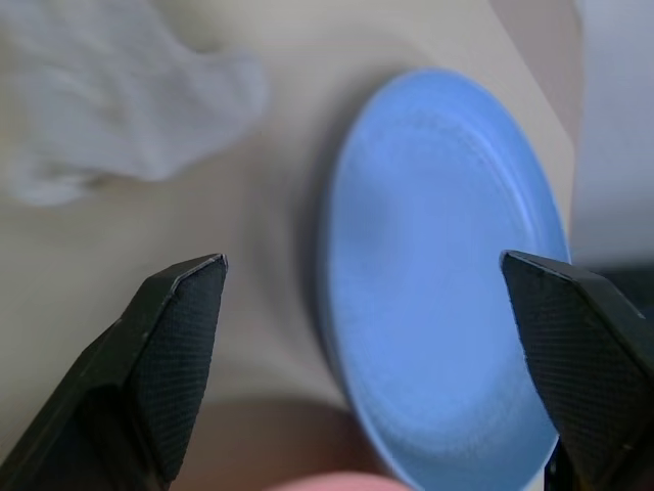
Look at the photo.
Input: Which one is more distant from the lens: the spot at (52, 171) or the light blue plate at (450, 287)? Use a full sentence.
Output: Measured from the camera, the farther of the spot at (52, 171) and the light blue plate at (450, 287) is the light blue plate at (450, 287).
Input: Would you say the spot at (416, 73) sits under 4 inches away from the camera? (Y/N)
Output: N
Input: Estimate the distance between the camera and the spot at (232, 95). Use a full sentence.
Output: The distance between the lens and the spot at (232, 95) is 5.2 inches.
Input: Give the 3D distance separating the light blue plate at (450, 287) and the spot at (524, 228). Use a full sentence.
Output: Going straight from the light blue plate at (450, 287) to the spot at (524, 228) covers 3.6 inches.
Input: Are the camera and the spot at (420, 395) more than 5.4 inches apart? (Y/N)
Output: Y
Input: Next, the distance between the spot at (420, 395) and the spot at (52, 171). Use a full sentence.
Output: A straight line from the spot at (420, 395) to the spot at (52, 171) would be 6.4 inches long.
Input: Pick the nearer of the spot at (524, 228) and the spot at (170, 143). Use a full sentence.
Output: Between the spot at (524, 228) and the spot at (170, 143), the one more in the foreground is the spot at (170, 143).
